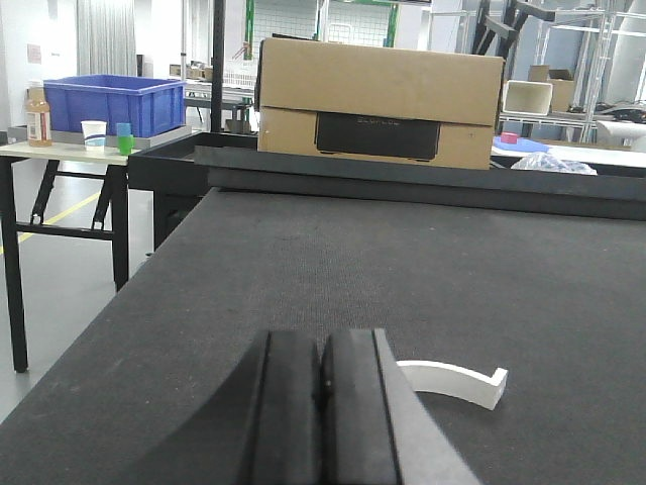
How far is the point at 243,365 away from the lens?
9.7cm

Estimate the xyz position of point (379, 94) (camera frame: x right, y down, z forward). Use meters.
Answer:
(0.124, -0.235, 0.945)

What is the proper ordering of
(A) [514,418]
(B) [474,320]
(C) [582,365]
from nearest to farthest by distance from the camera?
1. (A) [514,418]
2. (C) [582,365]
3. (B) [474,320]

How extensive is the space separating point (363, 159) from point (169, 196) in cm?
63.1

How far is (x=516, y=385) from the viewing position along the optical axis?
0.41 metres

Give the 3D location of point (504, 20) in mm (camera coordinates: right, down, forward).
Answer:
(684, -712, 1809)

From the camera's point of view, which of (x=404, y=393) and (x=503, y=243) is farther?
(x=503, y=243)

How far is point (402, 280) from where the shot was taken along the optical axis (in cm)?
60.7

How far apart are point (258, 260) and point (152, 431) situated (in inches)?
12.55

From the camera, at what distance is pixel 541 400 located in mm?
396

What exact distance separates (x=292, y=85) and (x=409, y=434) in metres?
0.91

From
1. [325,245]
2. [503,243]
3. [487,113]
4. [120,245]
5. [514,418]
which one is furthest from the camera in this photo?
[120,245]

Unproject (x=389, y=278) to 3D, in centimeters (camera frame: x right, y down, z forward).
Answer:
(9.2, 7.2, 60.8)

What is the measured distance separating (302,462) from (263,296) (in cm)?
46.9

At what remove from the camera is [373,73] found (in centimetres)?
93.8

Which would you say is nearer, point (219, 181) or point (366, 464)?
point (366, 464)

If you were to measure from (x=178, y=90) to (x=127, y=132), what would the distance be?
1.419ft

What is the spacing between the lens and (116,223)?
55.70 inches

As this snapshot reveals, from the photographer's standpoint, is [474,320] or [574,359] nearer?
[574,359]

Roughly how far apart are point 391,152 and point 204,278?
524 mm

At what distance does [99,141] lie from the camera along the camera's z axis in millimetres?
1409

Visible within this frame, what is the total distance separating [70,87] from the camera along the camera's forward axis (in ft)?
4.79

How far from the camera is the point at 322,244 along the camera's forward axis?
27.97 inches
